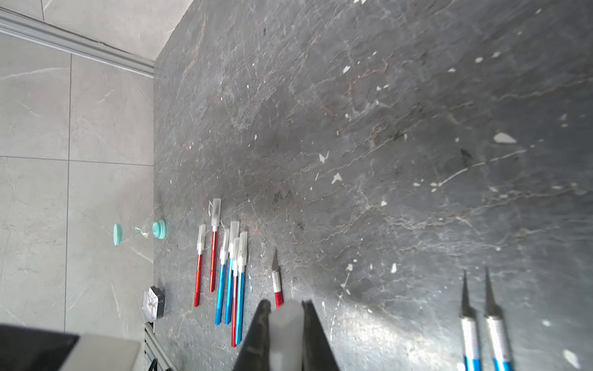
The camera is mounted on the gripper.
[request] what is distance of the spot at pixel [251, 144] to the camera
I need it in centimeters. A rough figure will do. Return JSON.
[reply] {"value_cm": 30}
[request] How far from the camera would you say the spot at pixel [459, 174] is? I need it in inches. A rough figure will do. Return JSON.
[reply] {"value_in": 6}
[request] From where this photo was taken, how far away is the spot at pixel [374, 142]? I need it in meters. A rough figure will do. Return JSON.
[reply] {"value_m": 0.19}
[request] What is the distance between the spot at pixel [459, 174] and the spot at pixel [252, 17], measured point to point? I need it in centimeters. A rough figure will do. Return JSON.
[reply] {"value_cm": 30}
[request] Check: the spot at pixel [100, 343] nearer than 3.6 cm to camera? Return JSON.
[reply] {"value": false}
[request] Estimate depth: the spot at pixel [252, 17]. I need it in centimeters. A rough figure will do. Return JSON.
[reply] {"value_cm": 30}
